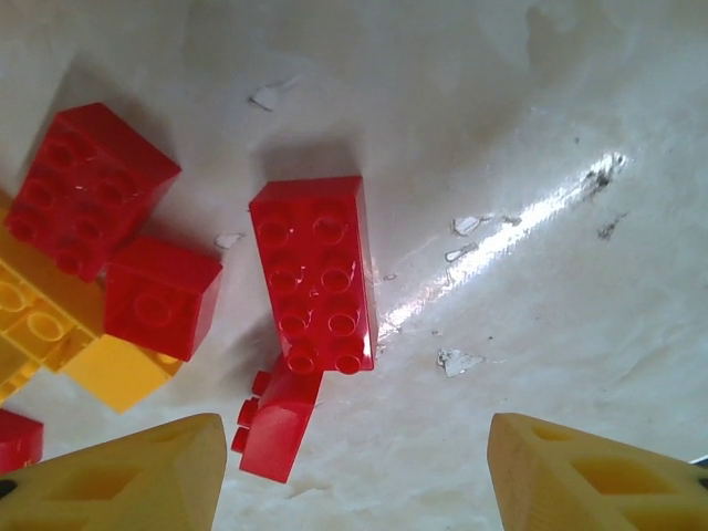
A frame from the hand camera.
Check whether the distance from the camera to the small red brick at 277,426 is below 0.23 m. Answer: yes
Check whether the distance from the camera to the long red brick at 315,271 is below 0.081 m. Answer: no
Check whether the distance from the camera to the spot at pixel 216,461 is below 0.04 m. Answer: no
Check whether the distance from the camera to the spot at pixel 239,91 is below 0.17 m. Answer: yes
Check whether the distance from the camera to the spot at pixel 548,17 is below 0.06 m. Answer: no
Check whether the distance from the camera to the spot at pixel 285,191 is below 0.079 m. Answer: no
